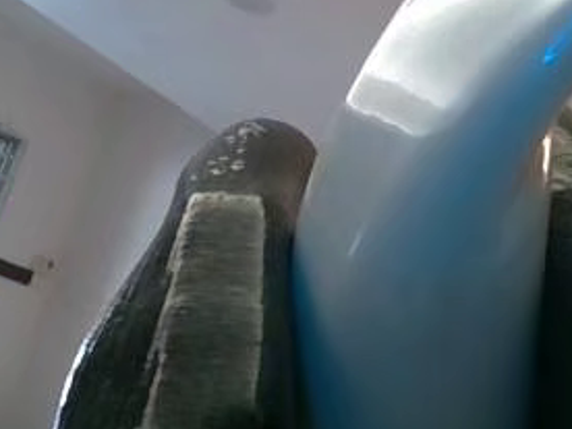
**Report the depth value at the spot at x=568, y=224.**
6.9 centimeters

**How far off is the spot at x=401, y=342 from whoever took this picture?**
6.3 centimeters

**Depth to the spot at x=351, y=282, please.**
6.4 centimeters

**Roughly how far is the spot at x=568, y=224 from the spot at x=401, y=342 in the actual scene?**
1.8 centimeters

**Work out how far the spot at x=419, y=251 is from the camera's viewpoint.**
6.1 centimeters

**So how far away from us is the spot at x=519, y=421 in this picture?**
6.7 centimeters

